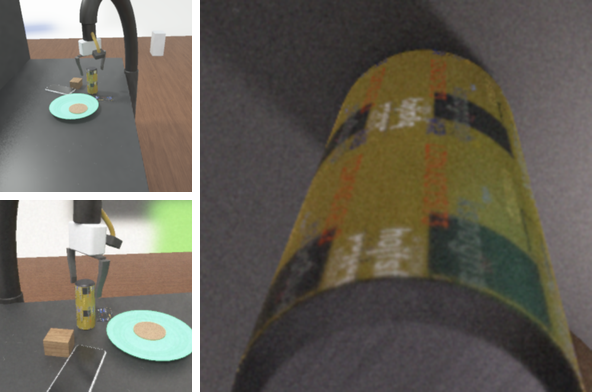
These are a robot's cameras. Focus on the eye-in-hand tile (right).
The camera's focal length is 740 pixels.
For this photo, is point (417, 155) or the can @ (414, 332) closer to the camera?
the can @ (414, 332)
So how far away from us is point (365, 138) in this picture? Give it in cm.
15.4 cm
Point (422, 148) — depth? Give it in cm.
14.2 cm
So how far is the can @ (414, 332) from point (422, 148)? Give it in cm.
5.2 cm
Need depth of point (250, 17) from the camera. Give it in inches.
8.5 in
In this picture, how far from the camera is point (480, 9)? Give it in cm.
21.1 cm
